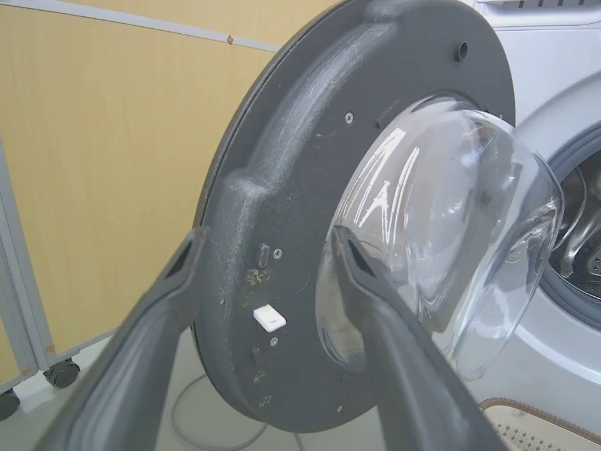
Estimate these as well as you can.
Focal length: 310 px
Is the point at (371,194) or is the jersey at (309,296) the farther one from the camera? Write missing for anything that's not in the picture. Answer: missing
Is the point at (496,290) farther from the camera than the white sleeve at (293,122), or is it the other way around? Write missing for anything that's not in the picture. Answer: missing
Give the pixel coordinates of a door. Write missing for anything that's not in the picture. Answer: (280,207)
